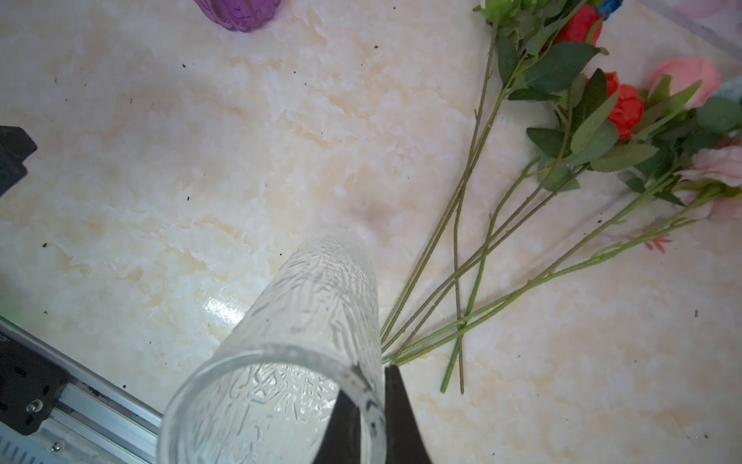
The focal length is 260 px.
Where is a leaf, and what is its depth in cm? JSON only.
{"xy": [627, 155], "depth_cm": 28.5}
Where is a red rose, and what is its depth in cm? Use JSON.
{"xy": [624, 116], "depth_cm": 26.7}
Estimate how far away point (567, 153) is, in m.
0.290
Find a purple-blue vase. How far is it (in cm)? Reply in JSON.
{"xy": [238, 15], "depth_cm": 30.0}
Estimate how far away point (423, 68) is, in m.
0.323
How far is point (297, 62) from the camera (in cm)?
32.1
